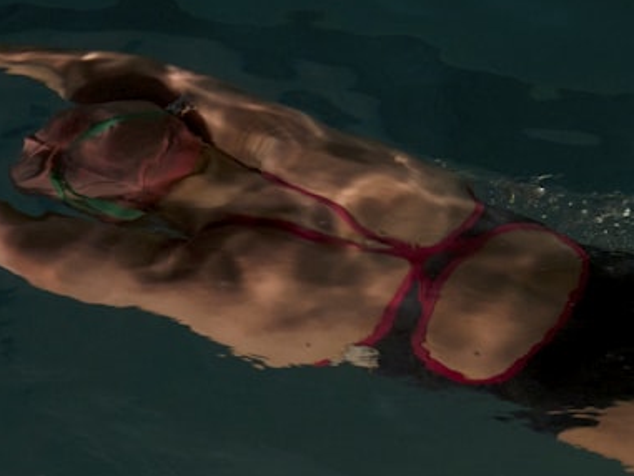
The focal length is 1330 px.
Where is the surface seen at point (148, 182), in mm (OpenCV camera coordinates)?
(-343, -114, 2726)

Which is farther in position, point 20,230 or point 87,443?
point 87,443

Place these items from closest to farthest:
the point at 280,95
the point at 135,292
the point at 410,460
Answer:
the point at 135,292, the point at 410,460, the point at 280,95

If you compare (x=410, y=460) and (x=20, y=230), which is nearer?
(x=20, y=230)

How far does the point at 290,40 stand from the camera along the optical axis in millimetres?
4266

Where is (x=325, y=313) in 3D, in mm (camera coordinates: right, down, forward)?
(18, 159, 2796)

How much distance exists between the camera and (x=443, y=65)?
417cm

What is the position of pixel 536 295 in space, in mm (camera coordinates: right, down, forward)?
(462, 121, 2794)

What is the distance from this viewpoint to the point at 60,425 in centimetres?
354

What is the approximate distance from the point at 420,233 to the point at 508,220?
0.76ft

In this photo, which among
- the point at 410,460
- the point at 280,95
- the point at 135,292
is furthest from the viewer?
the point at 280,95

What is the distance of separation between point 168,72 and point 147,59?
7cm

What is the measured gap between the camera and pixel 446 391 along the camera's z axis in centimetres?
313

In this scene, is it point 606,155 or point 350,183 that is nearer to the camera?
point 350,183

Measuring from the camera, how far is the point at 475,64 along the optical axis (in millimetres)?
4168

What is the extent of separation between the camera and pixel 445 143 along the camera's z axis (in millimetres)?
3913

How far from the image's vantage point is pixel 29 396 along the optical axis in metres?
3.58

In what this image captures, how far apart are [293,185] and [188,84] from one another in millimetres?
464

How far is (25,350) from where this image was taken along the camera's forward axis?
3648mm

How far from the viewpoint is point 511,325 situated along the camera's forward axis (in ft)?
9.09

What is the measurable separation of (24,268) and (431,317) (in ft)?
2.87

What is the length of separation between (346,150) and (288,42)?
1297 millimetres

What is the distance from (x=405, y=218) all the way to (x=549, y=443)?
852 millimetres
